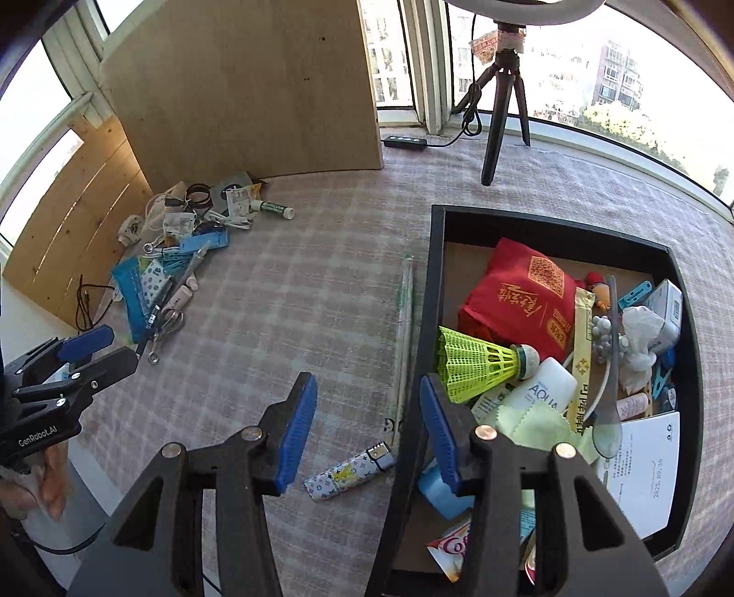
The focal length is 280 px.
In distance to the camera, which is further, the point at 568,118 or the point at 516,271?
the point at 568,118

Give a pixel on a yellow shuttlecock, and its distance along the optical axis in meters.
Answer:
(476, 363), 0.172 meters

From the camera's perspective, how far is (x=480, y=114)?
14.91 inches

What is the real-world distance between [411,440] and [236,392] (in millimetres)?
186

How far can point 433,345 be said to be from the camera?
0.199 meters

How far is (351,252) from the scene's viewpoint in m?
0.312

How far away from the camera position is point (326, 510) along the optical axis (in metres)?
0.196

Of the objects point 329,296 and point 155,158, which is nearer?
point 329,296

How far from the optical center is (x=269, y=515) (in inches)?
7.79

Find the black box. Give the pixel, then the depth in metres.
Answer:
(436, 294), 0.217 metres

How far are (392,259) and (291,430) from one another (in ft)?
0.778

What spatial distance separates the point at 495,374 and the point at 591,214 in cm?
29.2

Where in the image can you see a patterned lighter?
(347, 472)

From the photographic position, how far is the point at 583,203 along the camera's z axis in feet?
0.942

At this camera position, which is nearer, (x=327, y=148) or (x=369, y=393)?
(x=369, y=393)

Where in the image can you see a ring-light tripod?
[499,106]

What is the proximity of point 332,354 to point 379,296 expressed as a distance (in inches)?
2.84

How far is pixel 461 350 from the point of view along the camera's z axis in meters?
0.174

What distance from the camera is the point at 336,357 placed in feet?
0.851

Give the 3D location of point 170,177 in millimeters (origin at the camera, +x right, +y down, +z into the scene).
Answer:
(-416, -270, 444)

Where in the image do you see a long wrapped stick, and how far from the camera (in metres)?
(404, 322), 0.259 metres

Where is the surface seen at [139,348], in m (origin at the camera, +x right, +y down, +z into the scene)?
(-0.300, 0.055, 0.279)

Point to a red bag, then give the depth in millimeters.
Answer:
(523, 294), 201 millimeters
